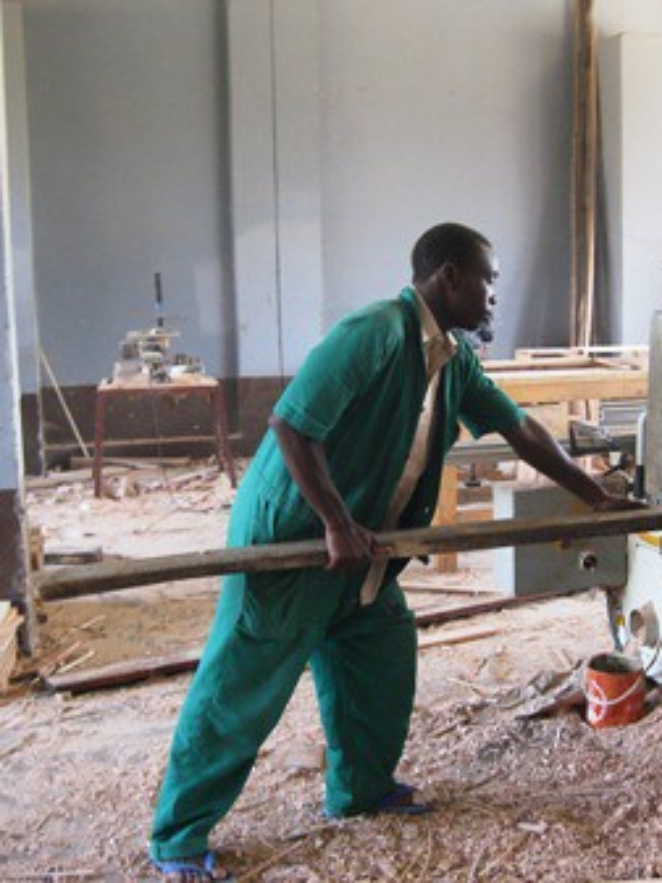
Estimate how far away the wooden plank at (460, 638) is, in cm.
457.0
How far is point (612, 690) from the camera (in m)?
3.432
